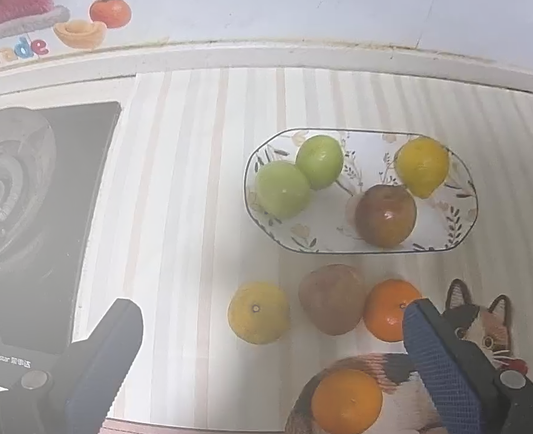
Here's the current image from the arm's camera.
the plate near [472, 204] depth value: 39 centimetres
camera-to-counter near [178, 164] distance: 45 centimetres
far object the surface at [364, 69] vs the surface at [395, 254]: the surface at [364, 69]
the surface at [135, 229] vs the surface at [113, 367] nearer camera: the surface at [113, 367]
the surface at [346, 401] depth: 29 centimetres
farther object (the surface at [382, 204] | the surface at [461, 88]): the surface at [461, 88]
